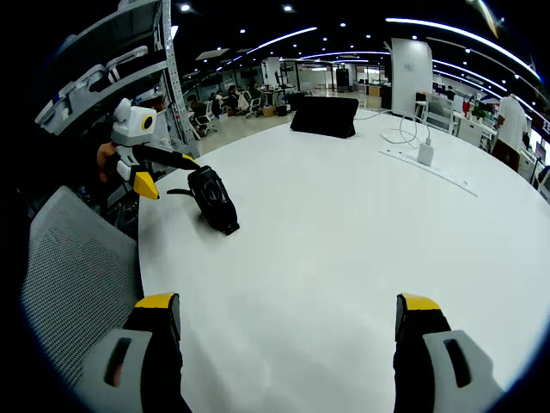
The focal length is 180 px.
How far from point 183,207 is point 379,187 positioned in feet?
1.260

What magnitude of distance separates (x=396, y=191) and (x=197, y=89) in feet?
21.536

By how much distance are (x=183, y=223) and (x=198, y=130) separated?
175.97 inches

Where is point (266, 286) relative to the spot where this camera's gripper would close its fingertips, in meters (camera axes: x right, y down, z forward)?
(-0.021, 0.022, 0.063)

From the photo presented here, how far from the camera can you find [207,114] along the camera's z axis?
11.648 feet

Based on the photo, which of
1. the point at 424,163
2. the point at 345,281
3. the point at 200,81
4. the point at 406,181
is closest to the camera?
the point at 345,281

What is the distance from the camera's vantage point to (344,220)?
0.814ft

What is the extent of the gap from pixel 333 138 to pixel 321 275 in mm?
456

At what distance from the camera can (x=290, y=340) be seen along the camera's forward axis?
5.49 inches

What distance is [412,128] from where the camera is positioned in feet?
1.926

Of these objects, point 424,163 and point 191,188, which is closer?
point 191,188

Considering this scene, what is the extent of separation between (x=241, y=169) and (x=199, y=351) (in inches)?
14.84

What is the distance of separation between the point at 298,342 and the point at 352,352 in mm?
52

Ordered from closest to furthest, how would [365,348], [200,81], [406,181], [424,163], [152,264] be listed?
[365,348]
[152,264]
[406,181]
[424,163]
[200,81]

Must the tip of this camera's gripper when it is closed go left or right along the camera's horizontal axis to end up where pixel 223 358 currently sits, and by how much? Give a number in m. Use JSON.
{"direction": "left", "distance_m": 0.062}

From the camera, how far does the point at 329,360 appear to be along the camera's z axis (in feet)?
0.385

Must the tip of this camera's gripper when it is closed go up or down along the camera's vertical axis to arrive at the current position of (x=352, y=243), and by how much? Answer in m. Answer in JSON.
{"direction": "up", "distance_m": 0.021}

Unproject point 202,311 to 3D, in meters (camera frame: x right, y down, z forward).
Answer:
(-0.091, 0.114, 0.170)

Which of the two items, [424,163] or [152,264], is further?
[424,163]

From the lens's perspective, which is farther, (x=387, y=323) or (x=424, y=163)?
(x=424, y=163)

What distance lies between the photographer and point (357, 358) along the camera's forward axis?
0.113 meters

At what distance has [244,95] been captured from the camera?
445.6cm

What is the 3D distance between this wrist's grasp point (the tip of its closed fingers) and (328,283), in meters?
0.073

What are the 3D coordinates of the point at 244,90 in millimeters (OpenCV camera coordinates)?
(-1121, -3526, 4434)

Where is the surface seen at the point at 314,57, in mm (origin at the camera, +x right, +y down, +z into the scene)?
(1121, -5341, 4592)

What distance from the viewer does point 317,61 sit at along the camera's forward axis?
468.1cm

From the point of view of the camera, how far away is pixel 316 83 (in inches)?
195.54
